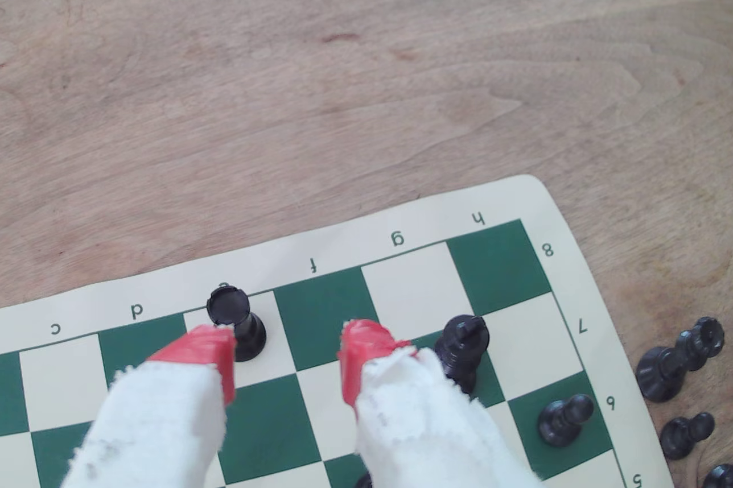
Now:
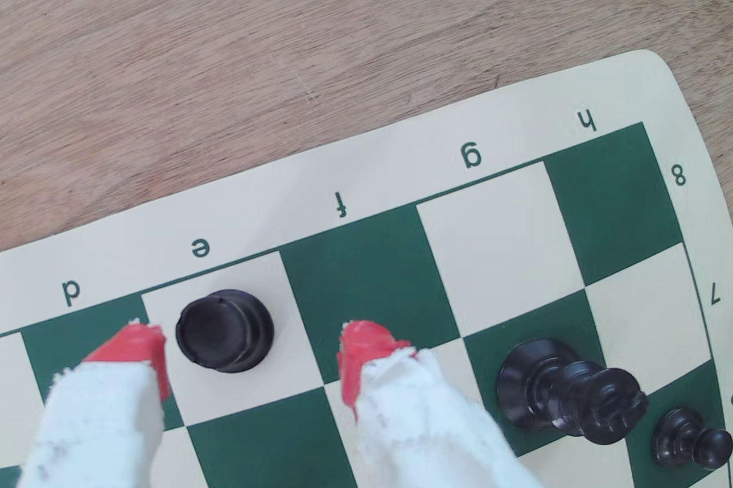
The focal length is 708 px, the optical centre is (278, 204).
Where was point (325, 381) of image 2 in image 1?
[297, 370]
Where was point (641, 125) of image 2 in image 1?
[518, 221]
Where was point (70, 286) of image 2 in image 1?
[136, 307]
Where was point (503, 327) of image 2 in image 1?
[418, 341]
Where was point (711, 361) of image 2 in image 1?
[583, 372]
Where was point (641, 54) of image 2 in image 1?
[523, 177]
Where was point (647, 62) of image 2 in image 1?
[528, 182]
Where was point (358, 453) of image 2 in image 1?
[318, 417]
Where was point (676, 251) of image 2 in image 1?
[546, 297]
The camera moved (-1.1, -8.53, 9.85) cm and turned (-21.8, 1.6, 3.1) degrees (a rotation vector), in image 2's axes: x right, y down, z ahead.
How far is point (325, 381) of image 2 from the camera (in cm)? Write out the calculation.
Same point in image 1: (297, 370)
Lens distortion: small
With the camera's turn undone = (297, 370) rotated by (21.8, -1.6, -3.1) degrees = (278, 96)
Disparity in y = 96 - 381 = -285 px
Pixels from centre = 96 - 204 = -108 px
Depth = (focal length · move down - pixels from centre · move ahead) / disparity = (708 · (-8.53) - (-108) · 9.85) / (-285) = (-6039.24 - (-1063.8)) / (-285) = -4975.44 / (-285) = 17.5 cm
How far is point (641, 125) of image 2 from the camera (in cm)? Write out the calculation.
Same point in image 1: (518, 221)
Lens distortion: too large to triangulate
Depth by eye ≈ 18.1 cm
